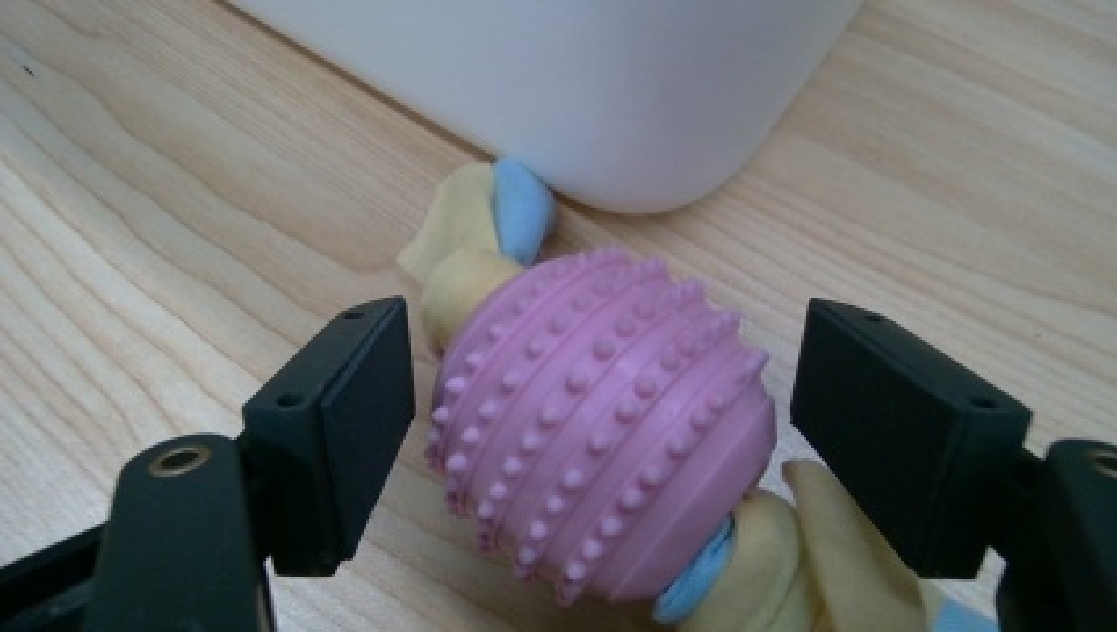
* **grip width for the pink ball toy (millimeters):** 41
